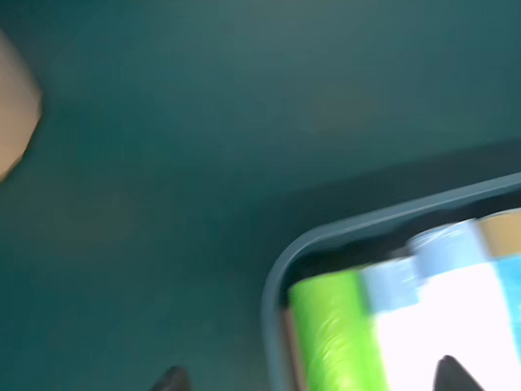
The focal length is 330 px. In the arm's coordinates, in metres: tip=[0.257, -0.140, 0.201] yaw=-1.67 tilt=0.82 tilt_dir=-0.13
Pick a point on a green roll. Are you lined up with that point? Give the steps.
Green roll: pixel (348, 386)
Spot straight below the gripper: (301, 338)
Error right in the image: about 0.025 m
Error up in the image: about -0.023 m
Image right, in the arm's axes = (cos(yaw), sin(yaw)) = (cos(-1.67), sin(-1.67)) = (-0.099, -0.995)
Image up, in the arm's axes = (-sin(yaw), cos(yaw)) = (0.995, -0.099)
Move = error right * image right + error up * image up = 0.025 * (-0.099, -0.995) + (-0.023) * (0.995, -0.099) = (-0.025, -0.023) m
Target = tip + move = (0.257, -0.140) + (-0.025, -0.023) = (0.232, -0.163) m
Length of the move = sqrt((-0.025)^2 + (-0.023)^2) = 0.034 m
Lined up (within 0.02 m)? 0.034 >= 0.02, so no
